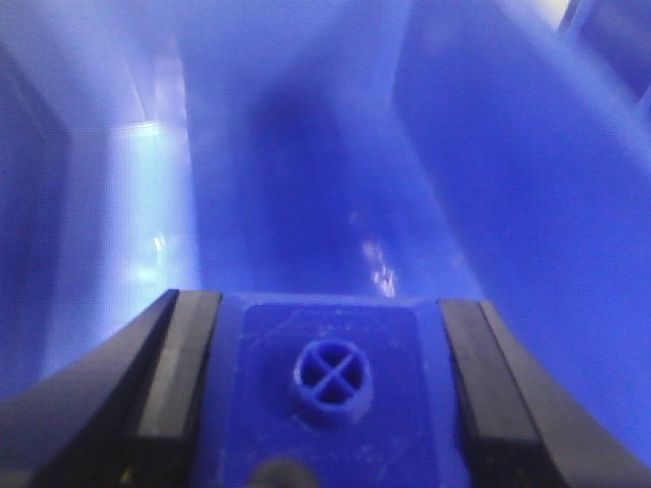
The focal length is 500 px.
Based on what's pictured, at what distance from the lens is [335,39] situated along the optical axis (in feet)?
1.28

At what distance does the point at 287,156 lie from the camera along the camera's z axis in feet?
1.35

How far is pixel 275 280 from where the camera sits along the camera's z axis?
1.121 feet

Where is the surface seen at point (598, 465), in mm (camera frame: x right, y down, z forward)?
(35, 30, 61)

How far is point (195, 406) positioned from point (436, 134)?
12.52 inches

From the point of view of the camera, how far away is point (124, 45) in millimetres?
360

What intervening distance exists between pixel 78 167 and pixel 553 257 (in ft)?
1.12

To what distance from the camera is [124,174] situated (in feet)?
1.29

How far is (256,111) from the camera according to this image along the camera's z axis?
1.396ft

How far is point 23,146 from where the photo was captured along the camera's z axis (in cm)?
36.9

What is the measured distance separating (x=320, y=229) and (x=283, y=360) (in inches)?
11.42

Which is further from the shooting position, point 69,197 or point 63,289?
point 69,197

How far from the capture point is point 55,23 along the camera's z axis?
0.34 m

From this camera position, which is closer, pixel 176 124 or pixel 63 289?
pixel 63 289

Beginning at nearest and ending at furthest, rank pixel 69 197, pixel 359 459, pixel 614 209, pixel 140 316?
pixel 359 459, pixel 140 316, pixel 614 209, pixel 69 197

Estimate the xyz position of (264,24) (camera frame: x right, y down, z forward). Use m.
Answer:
(-0.035, -0.145, 0.372)

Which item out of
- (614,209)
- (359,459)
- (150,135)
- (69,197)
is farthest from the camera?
(150,135)

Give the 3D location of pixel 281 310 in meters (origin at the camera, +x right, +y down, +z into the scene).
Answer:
(-0.005, 0.015, 0.087)

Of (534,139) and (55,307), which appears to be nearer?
(534,139)

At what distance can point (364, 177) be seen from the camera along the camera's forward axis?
39.9 cm

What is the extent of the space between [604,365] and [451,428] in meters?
0.20

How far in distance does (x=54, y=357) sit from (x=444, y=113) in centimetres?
29.5

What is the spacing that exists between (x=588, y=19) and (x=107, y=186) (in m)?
0.39
